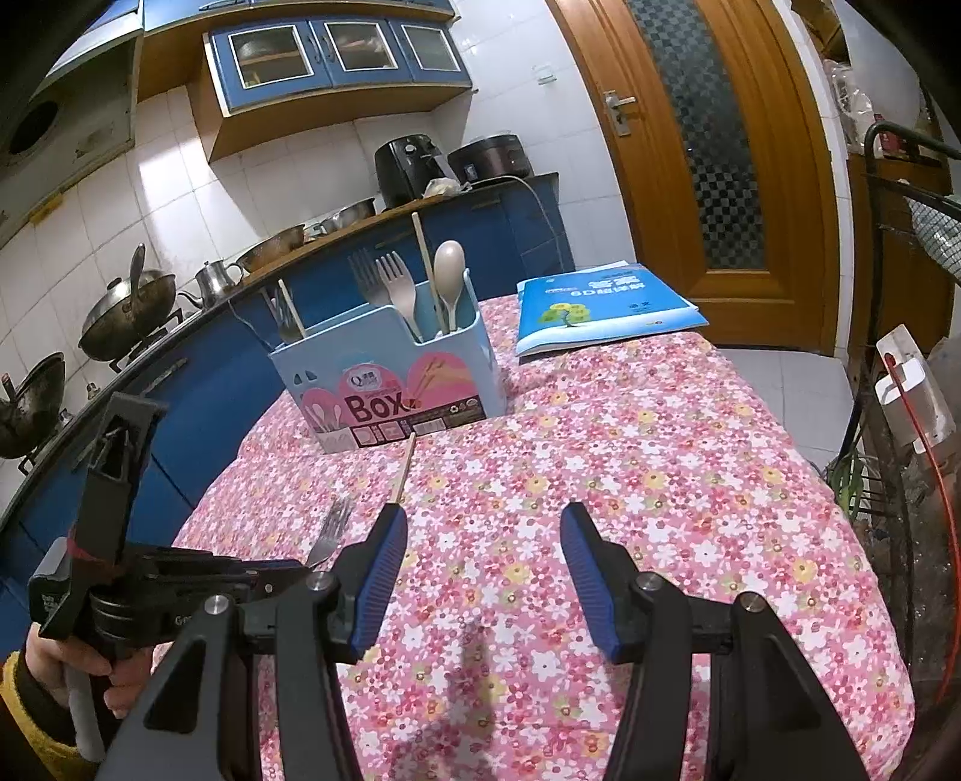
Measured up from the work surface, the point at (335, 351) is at nine centimetres.
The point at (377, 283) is twelve centimetres above the work surface.
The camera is sixteen centimetres above the work surface.
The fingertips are six centimetres off the work surface.
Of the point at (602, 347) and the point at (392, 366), the point at (392, 366) is higher.
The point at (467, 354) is five centimetres above the work surface.
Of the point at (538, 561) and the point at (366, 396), the point at (366, 396) is higher.
